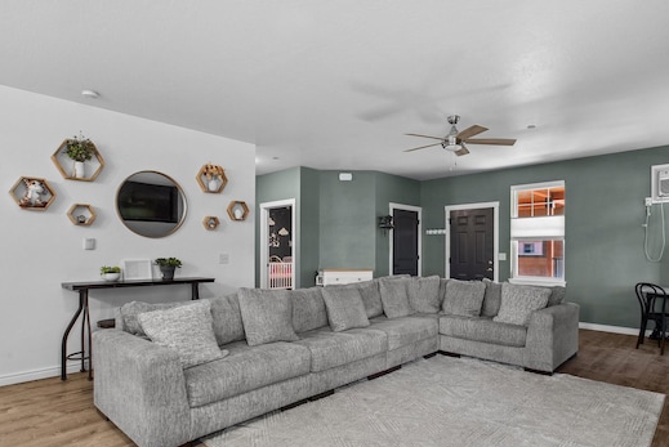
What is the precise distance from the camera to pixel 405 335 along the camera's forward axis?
13.2 feet

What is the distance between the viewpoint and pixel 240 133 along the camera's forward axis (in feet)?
17.0

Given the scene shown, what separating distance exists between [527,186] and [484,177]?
0.82 metres

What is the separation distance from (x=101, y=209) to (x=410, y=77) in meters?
3.36

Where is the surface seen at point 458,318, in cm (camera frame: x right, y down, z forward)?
(139, 107, 450)

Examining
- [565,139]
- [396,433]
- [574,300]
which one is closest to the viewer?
[396,433]

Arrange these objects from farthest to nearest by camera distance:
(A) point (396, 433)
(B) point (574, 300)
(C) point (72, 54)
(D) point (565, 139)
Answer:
(B) point (574, 300) > (D) point (565, 139) > (C) point (72, 54) > (A) point (396, 433)

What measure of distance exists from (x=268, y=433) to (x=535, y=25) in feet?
10.3

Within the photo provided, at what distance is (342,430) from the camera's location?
265 cm

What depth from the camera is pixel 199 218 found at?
510 cm

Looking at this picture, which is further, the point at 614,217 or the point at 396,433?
the point at 614,217

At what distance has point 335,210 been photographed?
746 cm

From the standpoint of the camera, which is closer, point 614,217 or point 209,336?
point 209,336

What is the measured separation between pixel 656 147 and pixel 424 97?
157 inches

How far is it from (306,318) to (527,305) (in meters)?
2.29

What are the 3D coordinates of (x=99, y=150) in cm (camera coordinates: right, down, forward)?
(-242, -75, 437)

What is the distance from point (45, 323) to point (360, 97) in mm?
3669

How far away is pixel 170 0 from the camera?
2.49 metres

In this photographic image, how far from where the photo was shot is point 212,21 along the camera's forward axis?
269 cm

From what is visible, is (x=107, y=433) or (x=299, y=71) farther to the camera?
(x=299, y=71)

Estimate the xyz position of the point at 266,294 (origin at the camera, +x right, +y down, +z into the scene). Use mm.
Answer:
(-576, 606, 3479)

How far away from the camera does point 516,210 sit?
707 centimetres

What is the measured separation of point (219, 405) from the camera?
259cm
